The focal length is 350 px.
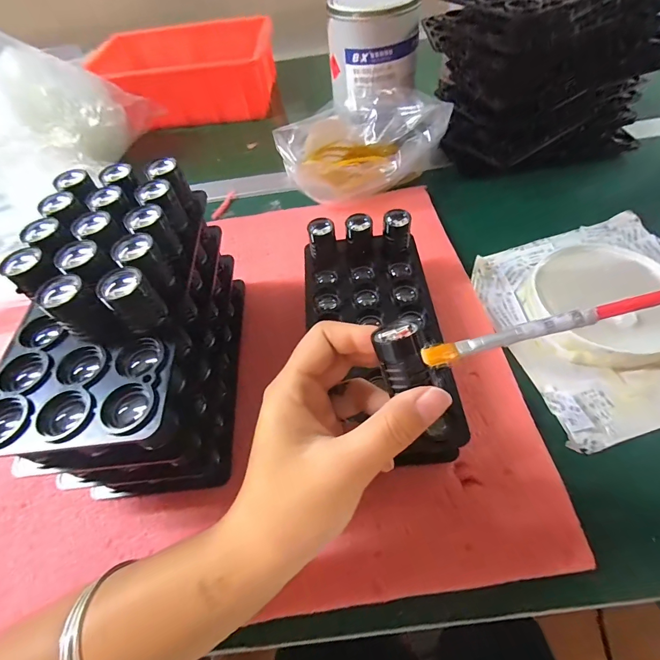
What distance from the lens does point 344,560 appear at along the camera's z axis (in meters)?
0.219

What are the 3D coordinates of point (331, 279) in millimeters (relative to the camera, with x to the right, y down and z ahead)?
(2, -43, 304)

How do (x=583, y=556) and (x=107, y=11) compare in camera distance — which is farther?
(x=107, y=11)

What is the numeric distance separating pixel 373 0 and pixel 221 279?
0.357 metres

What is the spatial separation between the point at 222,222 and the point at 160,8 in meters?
2.001

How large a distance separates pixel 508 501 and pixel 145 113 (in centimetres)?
64.8

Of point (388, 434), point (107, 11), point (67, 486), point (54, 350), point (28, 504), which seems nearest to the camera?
point (388, 434)

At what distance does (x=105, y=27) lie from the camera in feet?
5.404

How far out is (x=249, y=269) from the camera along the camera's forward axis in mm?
370

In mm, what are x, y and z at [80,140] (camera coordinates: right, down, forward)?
(-308, -233, 437)

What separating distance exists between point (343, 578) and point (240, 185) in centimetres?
44.9

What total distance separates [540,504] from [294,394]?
0.180m

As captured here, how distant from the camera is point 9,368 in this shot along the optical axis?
0.194m

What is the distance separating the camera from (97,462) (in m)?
0.195

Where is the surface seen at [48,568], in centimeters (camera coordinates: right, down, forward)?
(-18.5, 15.6, 23.3)

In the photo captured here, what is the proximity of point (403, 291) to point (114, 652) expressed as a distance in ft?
0.878

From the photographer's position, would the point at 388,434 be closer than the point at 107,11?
Yes

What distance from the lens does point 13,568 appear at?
0.761 ft

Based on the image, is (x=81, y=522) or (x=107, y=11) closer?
(x=81, y=522)

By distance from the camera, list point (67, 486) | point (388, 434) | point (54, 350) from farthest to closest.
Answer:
point (67, 486) → point (54, 350) → point (388, 434)

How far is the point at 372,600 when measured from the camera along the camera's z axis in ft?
0.679

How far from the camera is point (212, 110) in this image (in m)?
0.557

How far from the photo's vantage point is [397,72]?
0.410 metres
